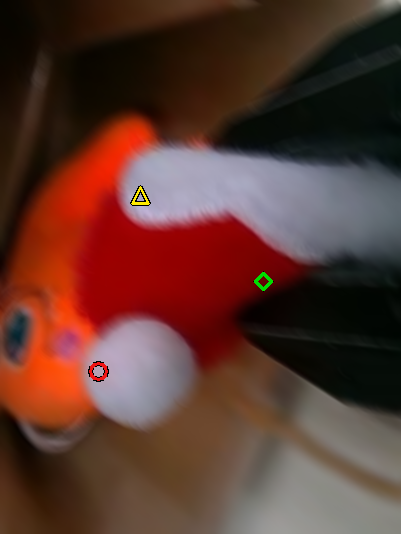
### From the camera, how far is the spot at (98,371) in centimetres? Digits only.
7.9

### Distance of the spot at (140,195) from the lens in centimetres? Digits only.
7.2

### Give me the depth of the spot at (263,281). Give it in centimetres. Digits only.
6.7

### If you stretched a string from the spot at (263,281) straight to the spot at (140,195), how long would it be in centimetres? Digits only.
1.9

